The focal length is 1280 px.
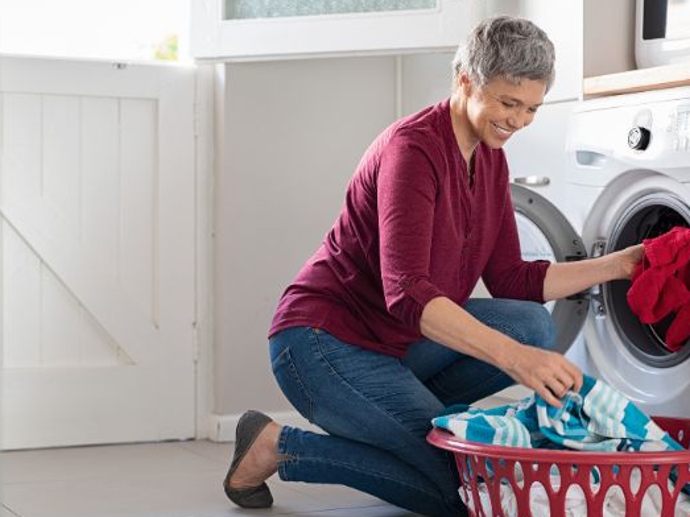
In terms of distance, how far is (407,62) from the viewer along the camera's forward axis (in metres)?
3.43

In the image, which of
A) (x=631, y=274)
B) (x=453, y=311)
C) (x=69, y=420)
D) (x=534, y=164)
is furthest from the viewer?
(x=69, y=420)

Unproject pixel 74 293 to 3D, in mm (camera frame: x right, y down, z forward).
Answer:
(-662, 86, 3172)

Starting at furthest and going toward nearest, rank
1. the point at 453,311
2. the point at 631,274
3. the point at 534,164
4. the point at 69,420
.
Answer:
the point at 69,420, the point at 534,164, the point at 631,274, the point at 453,311

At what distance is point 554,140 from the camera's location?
2.66 metres

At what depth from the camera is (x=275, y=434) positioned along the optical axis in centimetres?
235

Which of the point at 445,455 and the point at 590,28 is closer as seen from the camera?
the point at 445,455

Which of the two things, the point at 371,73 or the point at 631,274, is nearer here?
the point at 631,274

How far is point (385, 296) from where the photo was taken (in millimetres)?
2008

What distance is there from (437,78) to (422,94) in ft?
0.21

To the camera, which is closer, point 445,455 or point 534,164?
point 445,455

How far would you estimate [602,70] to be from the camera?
2725mm

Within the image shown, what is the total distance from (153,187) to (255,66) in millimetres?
400

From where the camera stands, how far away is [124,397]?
3.24 meters

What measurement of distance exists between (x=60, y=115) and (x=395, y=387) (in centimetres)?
137

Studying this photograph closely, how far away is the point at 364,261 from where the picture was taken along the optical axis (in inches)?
88.4

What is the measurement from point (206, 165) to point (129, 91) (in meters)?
0.26

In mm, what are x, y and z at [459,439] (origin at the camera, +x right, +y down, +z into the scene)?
(174, 274, 1928)

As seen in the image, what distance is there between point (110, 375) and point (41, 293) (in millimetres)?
264

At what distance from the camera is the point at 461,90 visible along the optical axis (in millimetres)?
2145

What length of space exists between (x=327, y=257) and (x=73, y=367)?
1127 mm

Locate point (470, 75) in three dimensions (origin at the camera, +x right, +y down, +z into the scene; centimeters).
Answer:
(21, -30, 209)

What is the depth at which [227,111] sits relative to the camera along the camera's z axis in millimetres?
3218
